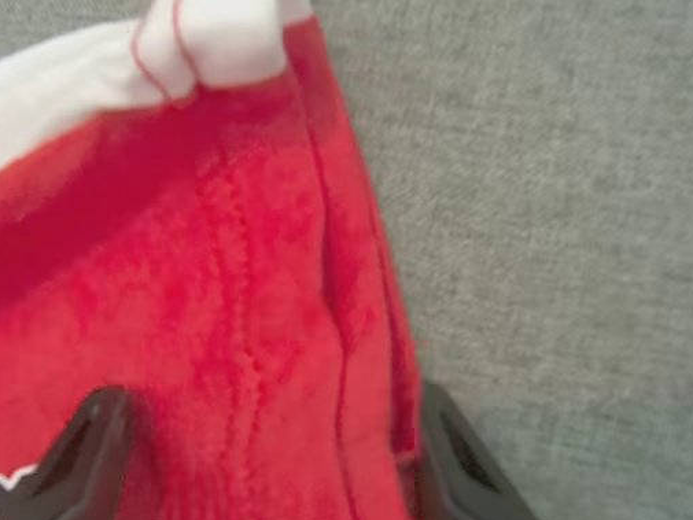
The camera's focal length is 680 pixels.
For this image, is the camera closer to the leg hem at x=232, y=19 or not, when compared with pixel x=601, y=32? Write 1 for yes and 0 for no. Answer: 1
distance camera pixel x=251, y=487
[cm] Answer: 9.5 centimetres.
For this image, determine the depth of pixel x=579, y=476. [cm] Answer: 9.9 centimetres.
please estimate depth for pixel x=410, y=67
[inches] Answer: 4.9 inches.
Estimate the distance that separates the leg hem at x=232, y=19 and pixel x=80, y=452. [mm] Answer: 63 millimetres.
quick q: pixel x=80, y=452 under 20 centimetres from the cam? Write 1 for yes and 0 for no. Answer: 1
